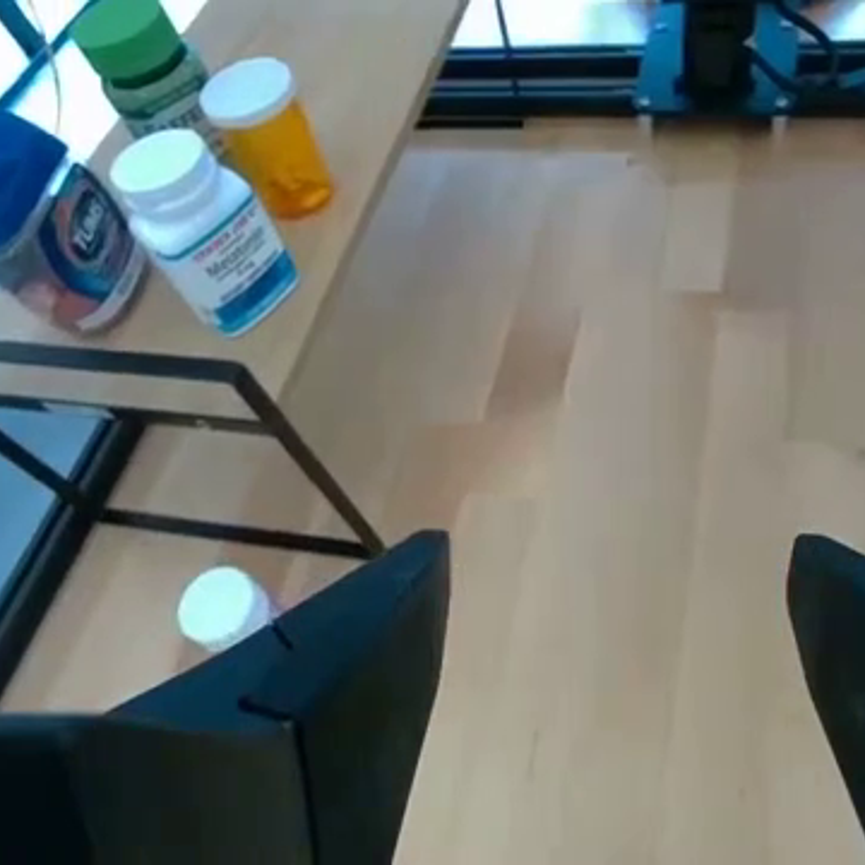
Side of the blue bottle seen at [18, 205] with respect to the end effector: left or right?
A. left
B. right
Answer: A.
Is the blue bottle seen at [18, 205] beyond where the jaws end up after a 41 centimetres advance along their pointing direction?
A. No
B. Yes
Answer: A.
